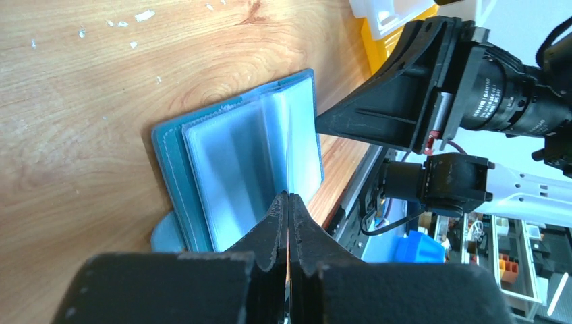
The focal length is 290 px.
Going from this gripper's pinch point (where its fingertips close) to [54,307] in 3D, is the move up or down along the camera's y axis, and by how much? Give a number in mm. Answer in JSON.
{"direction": "down", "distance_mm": 32}

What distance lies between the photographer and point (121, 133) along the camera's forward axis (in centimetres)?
11.3

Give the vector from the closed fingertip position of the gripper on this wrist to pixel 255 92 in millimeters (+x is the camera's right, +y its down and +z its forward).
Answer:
(-20, -61, 27)

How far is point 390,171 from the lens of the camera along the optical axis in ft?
1.533

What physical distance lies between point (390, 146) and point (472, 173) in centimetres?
24.3

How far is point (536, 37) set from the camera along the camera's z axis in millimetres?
540

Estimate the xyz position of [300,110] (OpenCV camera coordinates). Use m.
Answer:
(0.007, -0.040, 0.215)

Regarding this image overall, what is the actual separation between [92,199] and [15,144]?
2.9 centimetres

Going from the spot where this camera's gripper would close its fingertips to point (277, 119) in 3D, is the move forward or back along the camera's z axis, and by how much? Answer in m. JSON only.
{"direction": "forward", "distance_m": 0.038}

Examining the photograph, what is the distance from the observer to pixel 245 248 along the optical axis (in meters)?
0.079

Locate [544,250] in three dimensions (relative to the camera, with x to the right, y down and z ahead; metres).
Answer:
(3.673, 1.242, 4.180)

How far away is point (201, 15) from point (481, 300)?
153 millimetres

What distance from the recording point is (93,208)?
0.107m

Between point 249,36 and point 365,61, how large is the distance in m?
0.235

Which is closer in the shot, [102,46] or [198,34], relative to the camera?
[102,46]

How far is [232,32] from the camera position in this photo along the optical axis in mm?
159

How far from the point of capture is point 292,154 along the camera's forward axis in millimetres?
212

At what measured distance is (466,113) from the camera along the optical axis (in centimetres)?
22.4

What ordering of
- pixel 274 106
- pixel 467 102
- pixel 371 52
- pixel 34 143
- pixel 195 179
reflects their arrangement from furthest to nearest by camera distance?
pixel 371 52, pixel 467 102, pixel 274 106, pixel 195 179, pixel 34 143

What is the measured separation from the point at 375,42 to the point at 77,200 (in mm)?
305

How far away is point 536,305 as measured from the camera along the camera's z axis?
384.9 centimetres

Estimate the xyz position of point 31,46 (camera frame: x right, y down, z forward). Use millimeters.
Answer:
(-78, -36, 87)

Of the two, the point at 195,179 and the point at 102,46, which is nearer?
the point at 102,46

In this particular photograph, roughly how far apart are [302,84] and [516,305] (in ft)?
17.178

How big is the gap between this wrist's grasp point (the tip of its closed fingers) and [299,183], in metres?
0.078

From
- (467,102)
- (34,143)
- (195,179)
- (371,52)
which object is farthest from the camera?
(371,52)

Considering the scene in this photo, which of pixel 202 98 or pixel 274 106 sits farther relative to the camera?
pixel 274 106
